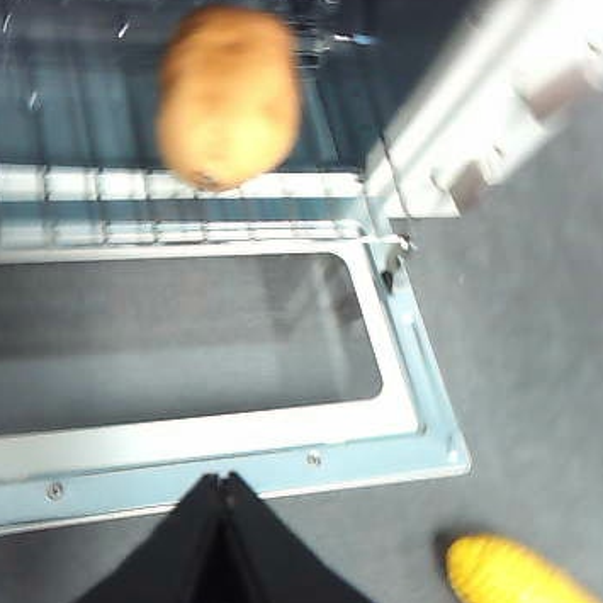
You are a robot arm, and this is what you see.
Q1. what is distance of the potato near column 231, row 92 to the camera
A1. About 12.6 inches from the camera.

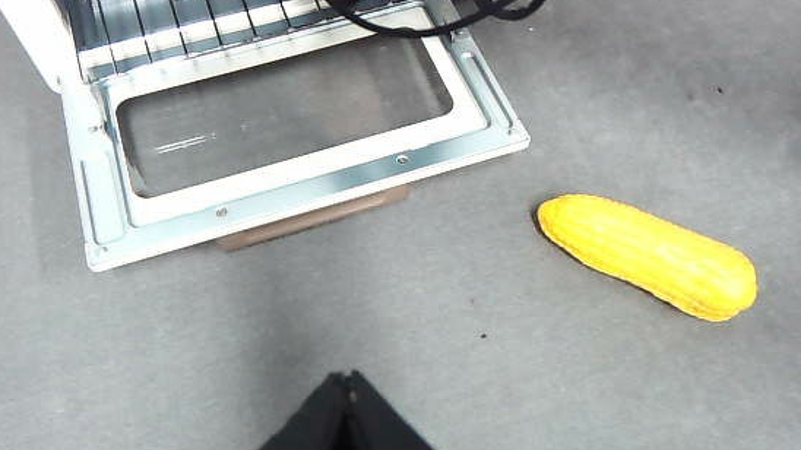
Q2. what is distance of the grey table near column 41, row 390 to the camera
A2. About 16.7 inches from the camera.

